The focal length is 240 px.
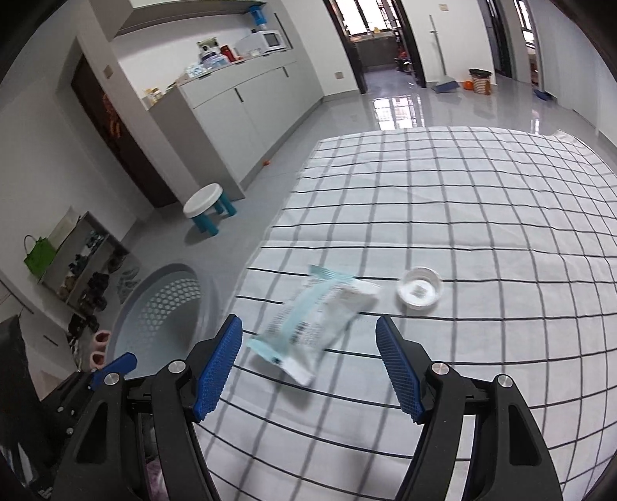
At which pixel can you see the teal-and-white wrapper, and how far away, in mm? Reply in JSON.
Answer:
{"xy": [319, 314], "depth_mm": 180}

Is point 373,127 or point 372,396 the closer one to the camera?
point 372,396

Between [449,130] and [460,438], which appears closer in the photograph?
[460,438]

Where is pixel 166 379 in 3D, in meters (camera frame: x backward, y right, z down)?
(-0.062, -0.049, 0.043)

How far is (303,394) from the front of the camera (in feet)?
0.569

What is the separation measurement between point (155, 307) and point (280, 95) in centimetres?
200.2

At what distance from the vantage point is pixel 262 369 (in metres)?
0.201

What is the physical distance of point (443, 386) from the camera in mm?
60

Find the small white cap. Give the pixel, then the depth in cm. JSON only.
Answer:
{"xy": [420, 291], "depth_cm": 19.7}

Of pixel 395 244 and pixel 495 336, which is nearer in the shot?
pixel 495 336

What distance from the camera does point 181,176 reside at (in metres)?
1.451

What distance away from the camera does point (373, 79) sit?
9.844ft

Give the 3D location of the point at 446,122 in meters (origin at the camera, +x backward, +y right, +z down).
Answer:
(-1.373, 1.016, -0.961)

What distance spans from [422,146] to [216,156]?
120.5 centimetres

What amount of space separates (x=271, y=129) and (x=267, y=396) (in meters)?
1.876

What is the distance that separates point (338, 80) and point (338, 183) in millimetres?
2872

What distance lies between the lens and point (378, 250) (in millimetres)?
247

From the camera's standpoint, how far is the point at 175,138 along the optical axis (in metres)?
1.193

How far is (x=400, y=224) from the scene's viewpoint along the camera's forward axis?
26.0 cm
